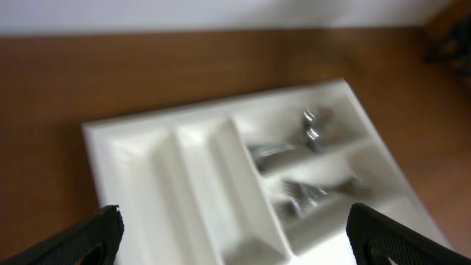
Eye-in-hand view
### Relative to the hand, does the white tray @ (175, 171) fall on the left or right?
left

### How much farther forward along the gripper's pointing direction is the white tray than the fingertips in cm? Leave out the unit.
17.5

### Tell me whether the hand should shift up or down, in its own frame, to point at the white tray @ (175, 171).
down

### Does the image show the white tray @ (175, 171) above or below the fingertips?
above

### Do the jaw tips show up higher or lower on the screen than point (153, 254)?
higher

